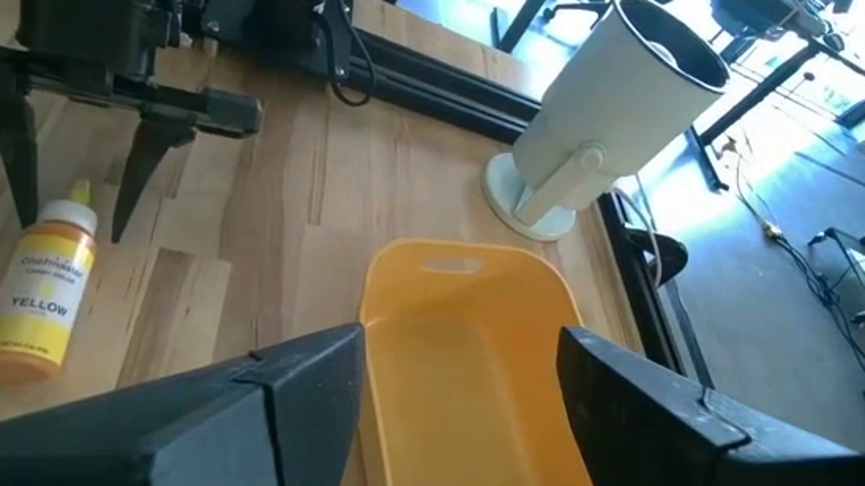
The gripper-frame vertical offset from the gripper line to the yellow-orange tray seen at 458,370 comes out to 14.6 cm down.
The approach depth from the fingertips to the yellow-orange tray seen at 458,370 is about 21.5 cm.
